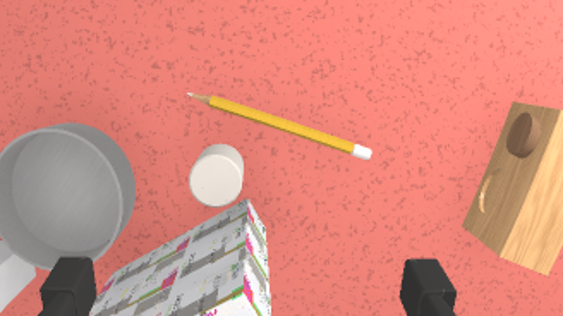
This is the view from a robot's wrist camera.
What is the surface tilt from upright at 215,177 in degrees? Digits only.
90

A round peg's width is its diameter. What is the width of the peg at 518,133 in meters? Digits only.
0.03

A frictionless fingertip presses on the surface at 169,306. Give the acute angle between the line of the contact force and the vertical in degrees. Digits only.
90

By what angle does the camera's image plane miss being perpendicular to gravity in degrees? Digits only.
9

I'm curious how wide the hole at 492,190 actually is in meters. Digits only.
0.04

